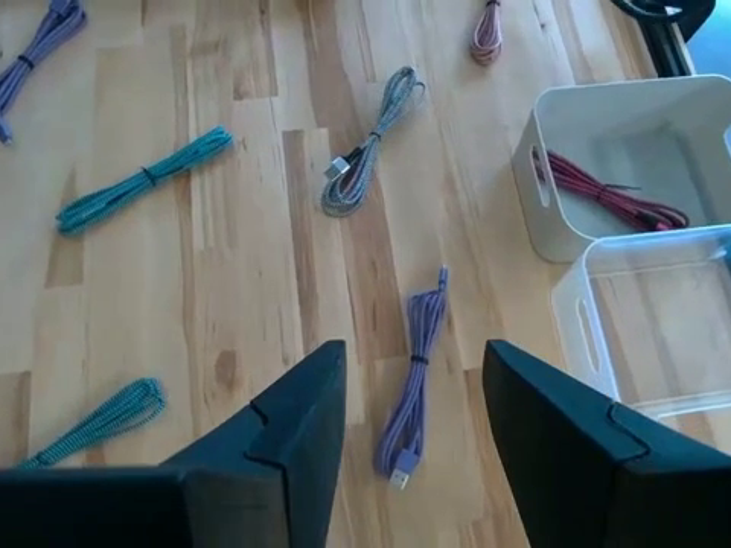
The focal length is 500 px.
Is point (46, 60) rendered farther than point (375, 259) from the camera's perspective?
Yes

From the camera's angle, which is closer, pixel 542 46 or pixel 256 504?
pixel 256 504

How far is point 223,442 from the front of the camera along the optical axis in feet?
0.209

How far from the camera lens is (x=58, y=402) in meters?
0.399

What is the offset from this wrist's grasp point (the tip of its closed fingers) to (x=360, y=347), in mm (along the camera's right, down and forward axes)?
(-17, 45, 316)

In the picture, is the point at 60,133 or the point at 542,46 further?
the point at 542,46

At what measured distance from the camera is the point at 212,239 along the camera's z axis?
1.466ft

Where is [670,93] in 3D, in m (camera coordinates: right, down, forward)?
(0.279, -0.165, 0.441)

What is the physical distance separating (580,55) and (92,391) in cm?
58.1

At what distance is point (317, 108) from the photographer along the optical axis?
1.616 feet

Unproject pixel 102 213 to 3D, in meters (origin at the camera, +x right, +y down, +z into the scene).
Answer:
(-0.234, -0.054, 0.441)

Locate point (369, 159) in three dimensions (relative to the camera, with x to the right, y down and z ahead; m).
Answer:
(0.004, -0.108, 0.462)

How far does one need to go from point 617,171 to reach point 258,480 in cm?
51.9

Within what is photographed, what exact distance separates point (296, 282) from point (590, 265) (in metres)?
0.258

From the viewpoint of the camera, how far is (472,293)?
444 mm

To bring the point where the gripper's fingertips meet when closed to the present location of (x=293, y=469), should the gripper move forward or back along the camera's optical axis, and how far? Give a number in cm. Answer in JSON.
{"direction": "back", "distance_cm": 4.7}

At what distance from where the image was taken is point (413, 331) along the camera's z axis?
0.427 metres

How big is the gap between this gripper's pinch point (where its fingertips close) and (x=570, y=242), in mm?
333

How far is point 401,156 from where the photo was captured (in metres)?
0.481

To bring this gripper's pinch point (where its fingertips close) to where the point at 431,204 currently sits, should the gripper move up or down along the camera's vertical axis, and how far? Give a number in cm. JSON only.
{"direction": "up", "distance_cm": 8.5}

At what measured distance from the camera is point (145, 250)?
0.441m

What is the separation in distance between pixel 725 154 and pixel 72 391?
0.611 metres

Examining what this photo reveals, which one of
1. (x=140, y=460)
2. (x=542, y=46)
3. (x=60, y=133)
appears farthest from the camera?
(x=542, y=46)

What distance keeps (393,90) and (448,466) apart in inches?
13.89

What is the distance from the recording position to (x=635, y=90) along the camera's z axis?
428 mm

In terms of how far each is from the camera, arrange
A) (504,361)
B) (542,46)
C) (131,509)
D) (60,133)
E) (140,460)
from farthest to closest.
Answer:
(542,46), (60,133), (140,460), (504,361), (131,509)
